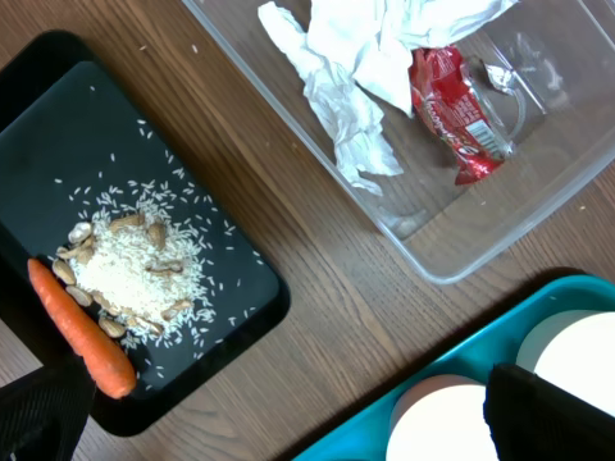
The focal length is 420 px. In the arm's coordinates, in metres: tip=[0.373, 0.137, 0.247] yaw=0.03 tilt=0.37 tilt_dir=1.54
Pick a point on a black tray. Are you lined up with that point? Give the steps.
Black tray: at (36, 132)
Going straight down, the gripper lands at: (282, 245)
Offset right in the image ≈ -0.198 m
Offset up in the image ≈ 0.090 m
Image right, in the arm's axes = (cos(yaw), sin(yaw)) = (cos(0.03), sin(0.03)) = (1.000, 0.030)
Image up, in the arm's axes = (-sin(yaw), cos(yaw)) = (-0.030, 1.000)
Move = offset right × image right + offset up × image up = -0.198 × (1.000, 0.030) + 0.090 × (-0.030, 1.000) = (-0.201, 0.084) m
Goal = tip + move = (0.373, 0.137) + (-0.201, 0.084) = (0.172, 0.221) m
Length of the move = √((-0.201)² + 0.084²) = 0.218 m
Lined up (within 0.02 m)? 0.218 ≥ 0.02, so no
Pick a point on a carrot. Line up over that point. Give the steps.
Carrot: at (110, 369)
Going straight down, the gripper lands at: (282, 245)
Offset right in the image ≈ -0.136 m
Offset up in the image ≈ -0.096 m
Image right, in the arm's axes = (cos(yaw), sin(yaw)) = (cos(0.03), sin(0.03)) = (1.000, 0.030)
Image up, in the arm's axes = (-sin(yaw), cos(yaw)) = (-0.030, 1.000)
Move = offset right × image right + offset up × image up = -0.136 × (1.000, 0.030) + (-0.096) × (-0.030, 1.000) = (-0.133, -0.100) m
Goal = tip + move = (0.373, 0.137) + (-0.133, -0.100) = (0.240, 0.037) m
Length of the move = √((-0.133)² + (-0.100)²) = 0.166 m
Already lined up (within 0.02 m)? 0.166 ≥ 0.02, so no
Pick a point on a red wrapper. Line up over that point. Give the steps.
Red wrapper: at (446, 103)
Going straight down, the gripper lands at: (282, 245)
Offset right in the image ≈ 0.121 m
Offset up in the image ≈ 0.110 m
Image right, in the arm's axes = (cos(yaw), sin(yaw)) = (cos(0.03), sin(0.03)) = (1.000, 0.030)
Image up, in the arm's axes = (-sin(yaw), cos(yaw)) = (-0.030, 1.000)
Move = offset right × image right + offset up × image up = 0.121 × (1.000, 0.030) + 0.110 × (-0.030, 1.000) = (0.118, 0.114) m
Goal = tip + move = (0.373, 0.137) + (0.118, 0.114) = (0.491, 0.251) m
Length of the move = √(0.118² + 0.114²) = 0.164 m
Already lined up (within 0.02 m)? 0.164 ≥ 0.02, so no
